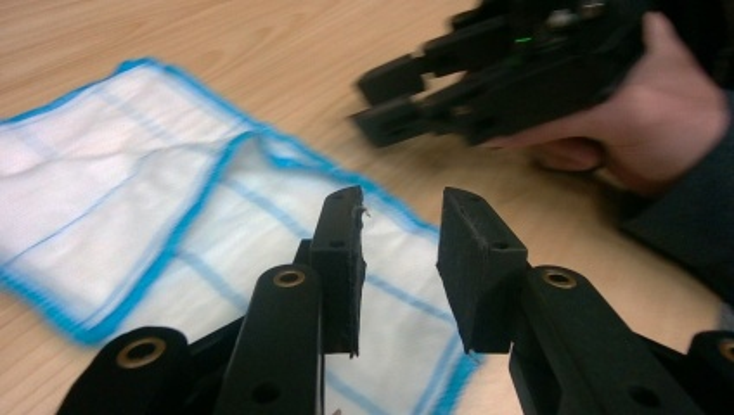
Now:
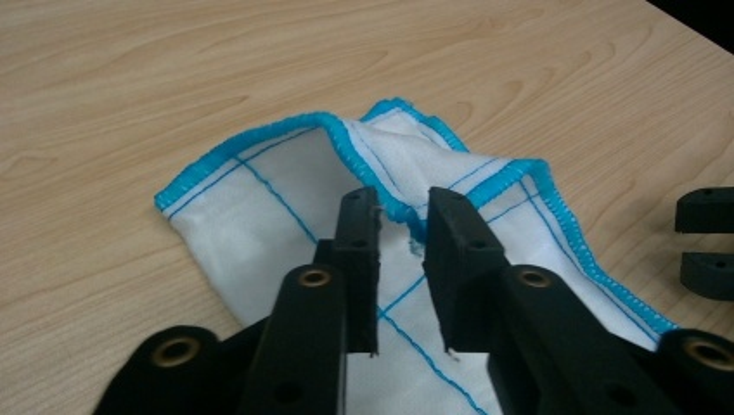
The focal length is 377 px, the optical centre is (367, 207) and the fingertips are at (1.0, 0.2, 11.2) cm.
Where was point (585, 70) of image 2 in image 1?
[333, 10]
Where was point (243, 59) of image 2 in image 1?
out of view
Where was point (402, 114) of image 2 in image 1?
[142, 70]
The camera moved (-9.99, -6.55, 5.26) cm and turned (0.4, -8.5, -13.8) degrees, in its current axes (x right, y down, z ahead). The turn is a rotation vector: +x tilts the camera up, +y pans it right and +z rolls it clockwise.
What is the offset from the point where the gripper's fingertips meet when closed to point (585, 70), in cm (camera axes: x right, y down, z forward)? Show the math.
Same point in image 1: (333, 10)
Lens distortion: small
Without the rotation = (333, 10) rotated by (-0.4, 8.5, 13.8) degrees = (436, 16)
Disparity in x = 436 − 585 = -149 px
Pixels from centre = 436 − 367 = 69 px
Depth = (focal length × move right − pixels from centre × move ahead) / disparity = (377 × (-9.99) − 69 × 5.26) / (-149) = (-3766.23 − 362.94) / (-149) = -4129.17 / (-149) = 27.7 cm
Right of the camera ≈ 16.2 cm
Down from the camera ≈ -10.3 cm
Offset = (right, down, depth) − fingertips = (16.2, -10.3, 27.7) − (1.0, 0.2, 11.2) = (15.2, -10.5, 16.5) cm
Between the fingers? no
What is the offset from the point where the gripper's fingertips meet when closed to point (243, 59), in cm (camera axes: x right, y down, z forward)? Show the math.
Same point in image 1: out of view, so can't triangulate
Depth ≈ 22.3 cm
Right of the camera = (x − centre x) × depth / focal length = (243 − 367) × 22.3 / 377 = -7.3 cm
Down from the camera = (y − centre y) × depth / focal length = (59 − 207) × 22.3 / 377 = -8.8 cm
Offset = (right, down, depth) − fingertips = (-7.3, -8.8, 22.3) − (1.0, 0.2, 11.2) = (-8.3, -9.0, 11.1) cm
Between the fingers? no
